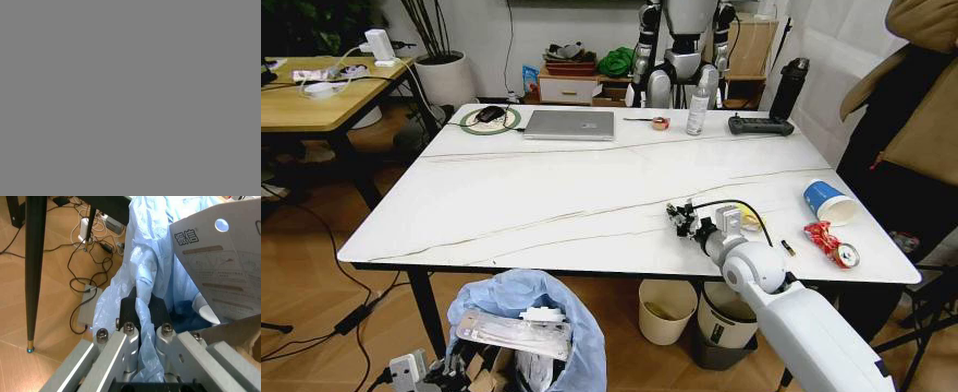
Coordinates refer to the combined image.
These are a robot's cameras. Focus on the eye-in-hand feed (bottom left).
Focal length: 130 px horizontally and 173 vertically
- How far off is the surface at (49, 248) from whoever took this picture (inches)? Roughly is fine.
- 42 in
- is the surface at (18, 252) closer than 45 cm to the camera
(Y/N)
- N
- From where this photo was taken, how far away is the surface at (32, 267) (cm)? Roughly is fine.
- 42 cm
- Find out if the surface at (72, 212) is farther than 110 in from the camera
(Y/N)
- N
